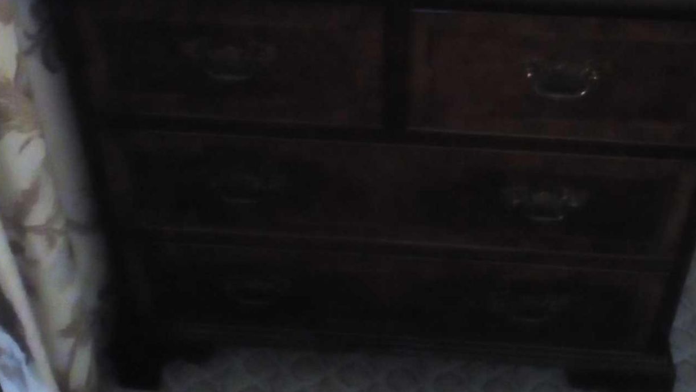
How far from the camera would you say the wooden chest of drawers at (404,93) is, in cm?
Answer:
About 143.8 centimeters.
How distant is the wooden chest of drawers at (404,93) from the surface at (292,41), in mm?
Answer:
135 millimeters or so.
